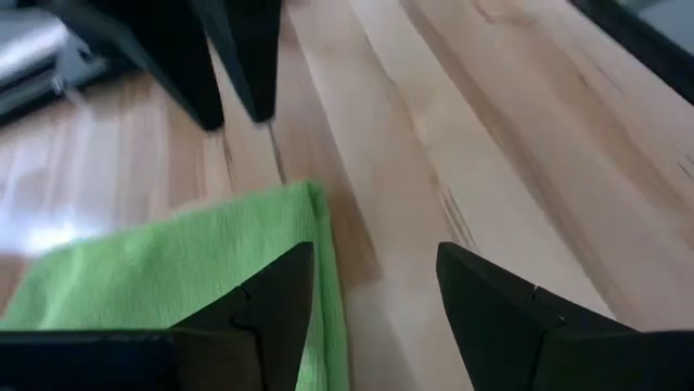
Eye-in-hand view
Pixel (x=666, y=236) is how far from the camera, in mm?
It's about 156 millimetres away.
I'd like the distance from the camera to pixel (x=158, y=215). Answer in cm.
I'd estimate 25.5 centimetres.
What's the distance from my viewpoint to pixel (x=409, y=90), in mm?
It's roughly 239 millimetres from the lens.
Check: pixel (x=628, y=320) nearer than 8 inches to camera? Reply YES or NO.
YES
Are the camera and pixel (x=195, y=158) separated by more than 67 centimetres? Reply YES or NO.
NO
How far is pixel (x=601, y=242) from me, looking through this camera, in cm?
Pixel (x=601, y=242) sits about 16.2 centimetres away.
